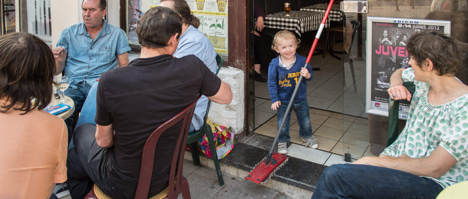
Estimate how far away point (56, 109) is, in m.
2.215
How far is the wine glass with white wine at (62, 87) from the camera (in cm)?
241.4
